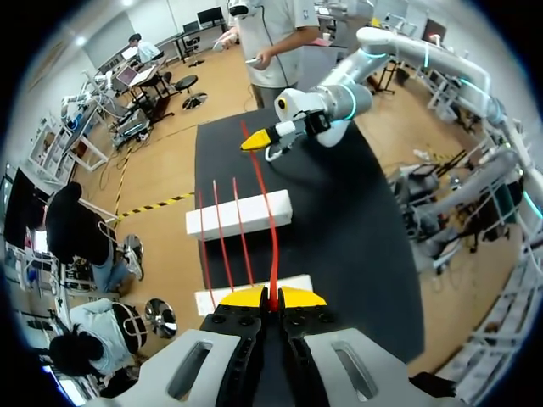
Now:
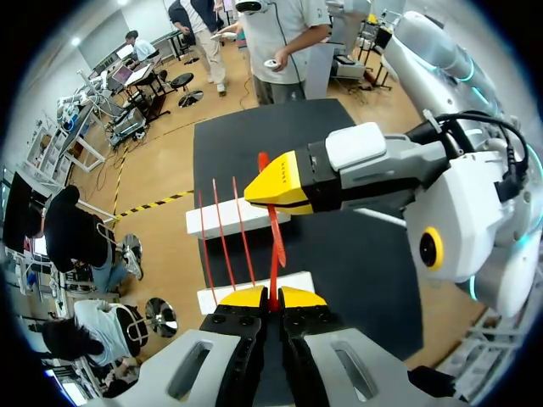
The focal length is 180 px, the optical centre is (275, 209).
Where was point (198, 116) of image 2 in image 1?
[201, 118]
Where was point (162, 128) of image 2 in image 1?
[165, 130]
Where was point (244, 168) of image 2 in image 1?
[244, 170]
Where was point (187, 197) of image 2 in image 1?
[188, 199]
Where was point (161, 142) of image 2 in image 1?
[164, 143]
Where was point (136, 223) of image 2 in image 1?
[137, 224]
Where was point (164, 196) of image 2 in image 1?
[166, 197]
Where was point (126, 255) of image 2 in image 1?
[127, 255]
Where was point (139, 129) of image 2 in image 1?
[143, 130]
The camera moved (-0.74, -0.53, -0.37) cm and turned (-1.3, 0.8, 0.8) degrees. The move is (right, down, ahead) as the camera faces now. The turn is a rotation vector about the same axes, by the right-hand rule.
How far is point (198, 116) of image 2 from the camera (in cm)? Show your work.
Same point in image 1: (201, 118)
Lens distortion: too large to triangulate
Depth: about 176.3 cm
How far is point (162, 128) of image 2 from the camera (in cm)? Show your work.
Same point in image 1: (165, 130)
Lens distortion: too large to triangulate
Depth: about 176.1 cm
